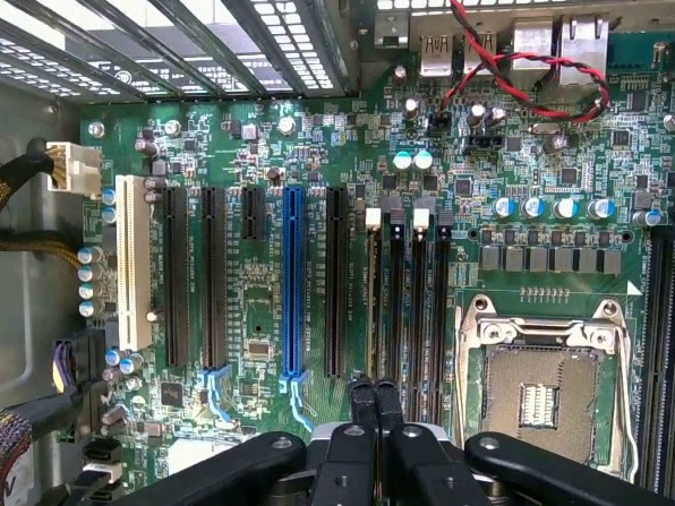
Between point (609, 394) and point (439, 476), what's the distance? Answer in centimeters. Reply in plain English. -> Around 15.9cm.
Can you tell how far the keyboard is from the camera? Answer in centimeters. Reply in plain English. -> I don't see a keyboard.
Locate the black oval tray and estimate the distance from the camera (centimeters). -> I'd need a view that shows the black oval tray, and this one doesn't.
Find a square CPU socket. Give the pixel, then the depth in centimeters. -> (540, 387), 20.5cm
